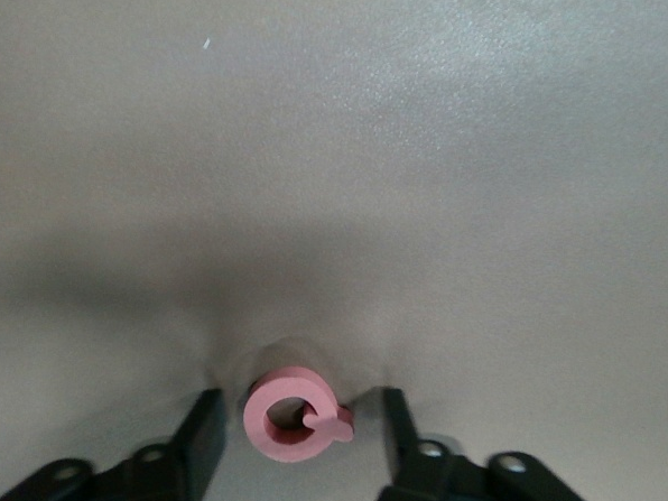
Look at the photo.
What distance separates the pink letter at (256,423) from the camera?
Answer: Roughly 0.150 m.
Of pixel (220,476) and pixel (481,100), which one is farther from the camera?
Answer: Pixel (220,476) is the more distant one.
Give me the depth of pixel (205,452).
Answer: The depth is 0.133 m.
